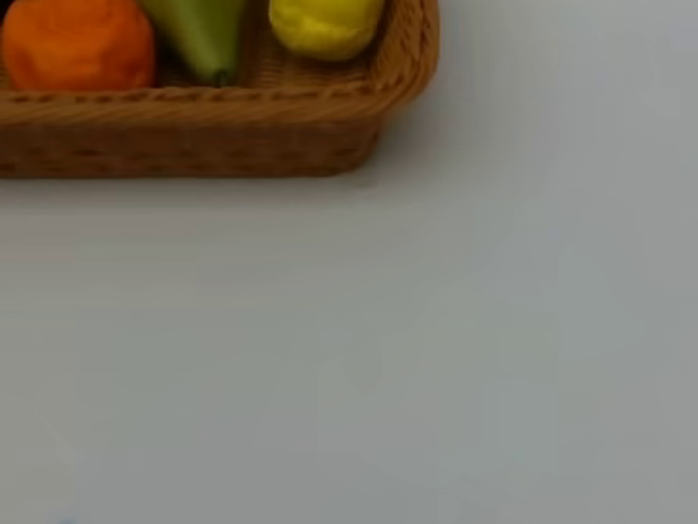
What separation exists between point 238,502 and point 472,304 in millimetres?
138

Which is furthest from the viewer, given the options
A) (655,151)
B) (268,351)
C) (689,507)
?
(655,151)

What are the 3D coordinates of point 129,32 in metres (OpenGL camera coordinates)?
(-0.105, 0.109, -0.546)

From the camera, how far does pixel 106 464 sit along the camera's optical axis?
443 millimetres

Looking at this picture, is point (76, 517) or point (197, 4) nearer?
point (76, 517)

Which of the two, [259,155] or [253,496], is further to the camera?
[259,155]

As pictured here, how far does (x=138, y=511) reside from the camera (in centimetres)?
42.8

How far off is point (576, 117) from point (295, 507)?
0.264 m

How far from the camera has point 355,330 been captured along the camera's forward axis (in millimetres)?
488

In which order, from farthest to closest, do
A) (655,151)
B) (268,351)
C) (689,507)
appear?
1. (655,151)
2. (268,351)
3. (689,507)

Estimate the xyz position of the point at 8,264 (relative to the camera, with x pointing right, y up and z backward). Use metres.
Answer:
(-0.157, -0.001, -0.521)

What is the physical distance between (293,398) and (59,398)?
9.7 cm

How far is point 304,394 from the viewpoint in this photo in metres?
0.465

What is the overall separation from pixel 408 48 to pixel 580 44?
14.3cm

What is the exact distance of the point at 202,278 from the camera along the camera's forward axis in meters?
0.512

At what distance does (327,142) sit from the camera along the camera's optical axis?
0.524 m

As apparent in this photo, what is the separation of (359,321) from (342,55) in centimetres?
15.8

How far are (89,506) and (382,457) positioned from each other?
114mm

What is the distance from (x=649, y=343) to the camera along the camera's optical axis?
1.569ft

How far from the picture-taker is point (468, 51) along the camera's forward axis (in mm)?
624

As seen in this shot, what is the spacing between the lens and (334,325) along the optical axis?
490 millimetres

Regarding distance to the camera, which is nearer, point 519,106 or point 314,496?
point 314,496

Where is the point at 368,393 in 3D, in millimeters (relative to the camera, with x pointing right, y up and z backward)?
(8, -54, -464)
